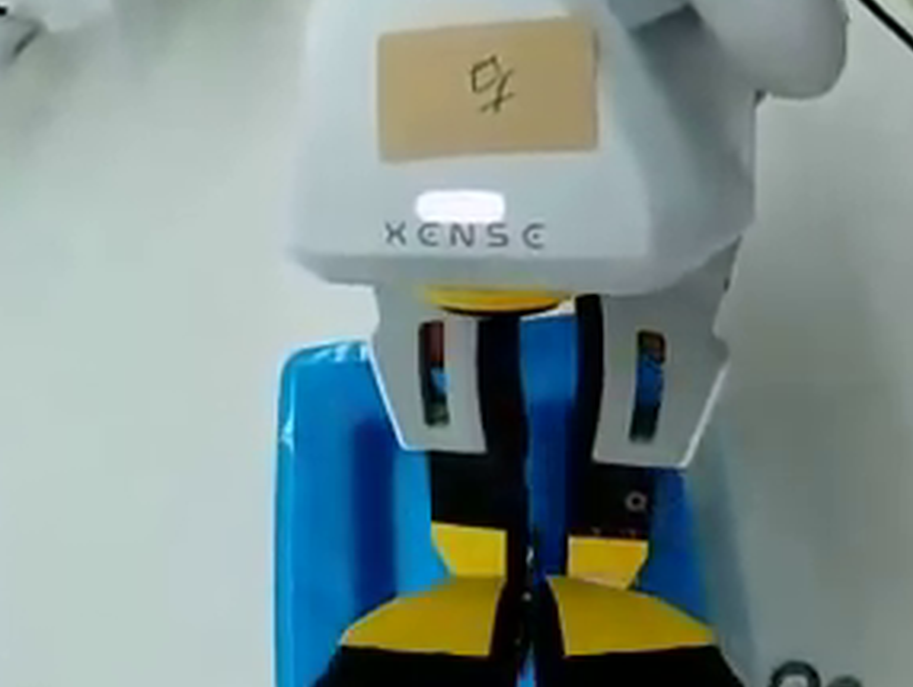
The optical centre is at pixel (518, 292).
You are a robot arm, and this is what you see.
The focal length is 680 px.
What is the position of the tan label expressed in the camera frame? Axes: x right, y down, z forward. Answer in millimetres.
[-2, -21, 74]
